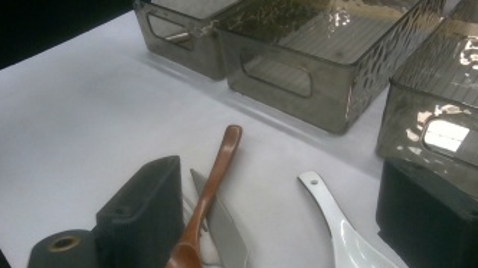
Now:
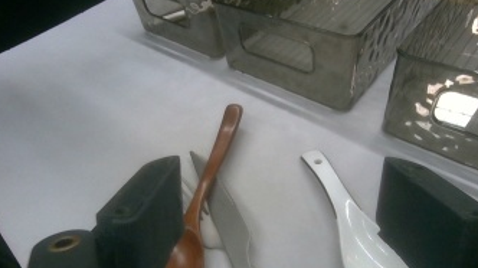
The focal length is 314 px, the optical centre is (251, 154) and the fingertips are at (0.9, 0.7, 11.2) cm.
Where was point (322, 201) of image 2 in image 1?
[318, 221]
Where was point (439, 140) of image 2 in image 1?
[429, 165]
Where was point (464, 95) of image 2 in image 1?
[452, 124]
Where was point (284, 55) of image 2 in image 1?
[282, 79]
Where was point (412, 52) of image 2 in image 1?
[403, 82]
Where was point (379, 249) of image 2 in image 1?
out of view
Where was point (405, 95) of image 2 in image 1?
[397, 122]
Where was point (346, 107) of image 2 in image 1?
[341, 131]
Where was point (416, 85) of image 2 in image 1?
[407, 113]
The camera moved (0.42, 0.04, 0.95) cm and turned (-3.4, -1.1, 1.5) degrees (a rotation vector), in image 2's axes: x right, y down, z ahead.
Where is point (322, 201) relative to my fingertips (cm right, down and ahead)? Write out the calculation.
Match in image 1: (318, 221)
Lens distortion: small
Without the rotation = (318, 221) rotated by (3.4, 1.1, -1.5) degrees = (325, 200)
Parallax in x = 325 - 322 = 3 px, too small to triangulate
Depth by eye: about 23.2 cm
Right of the camera = (x - centre x) * depth / focal length = (322 - 251) * 23.2 / 314 = 5.2 cm
Down from the camera = (y - centre y) * depth / focal length = (201 - 154) * 23.2 / 314 = 3.5 cm
Offset = (right, down, depth) - fingertips = (5.2, 3.5, 23.2) - (0.9, 0.7, 11.2) = (4.3, 2.8, 12.0) cm
Would closing now pinch that exact spot? no
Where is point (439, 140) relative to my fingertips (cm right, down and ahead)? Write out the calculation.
Match in image 1: (429, 165)
Lens distortion: small
Without the rotation = (429, 165) rotated by (3.4, 1.1, -1.5) degrees = (437, 142)
Parallax in x = 437 - 439 = -2 px, too small to triangulate
Depth by eye: about 23.0 cm
Right of the camera = (x - centre x) * depth / focal length = (439 - 251) * 23.0 / 314 = 13.8 cm
Down from the camera = (y - centre y) * depth / focal length = (140 - 154) * 23.0 / 314 = -1.0 cm
Offset = (right, down, depth) - fingertips = (13.8, -1.0, 23.0) - (0.9, 0.7, 11.2) = (12.9, -1.7, 11.8) cm
Would closing now pinch that exact spot? no
